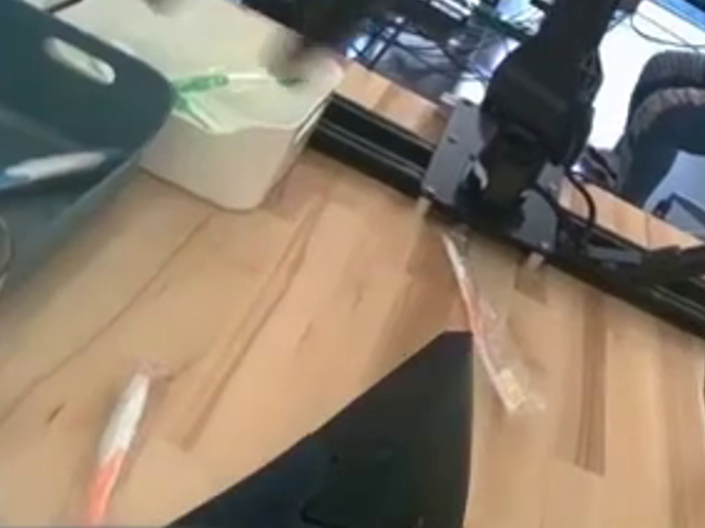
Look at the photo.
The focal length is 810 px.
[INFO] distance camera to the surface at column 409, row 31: 270.0 centimeters
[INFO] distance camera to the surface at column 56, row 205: 53.6 centimeters
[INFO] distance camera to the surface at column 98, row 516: 40.2 centimeters
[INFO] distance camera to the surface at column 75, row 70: 56.0 centimeters
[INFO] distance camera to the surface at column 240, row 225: 59.5 centimeters
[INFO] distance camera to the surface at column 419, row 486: 7.2 centimeters
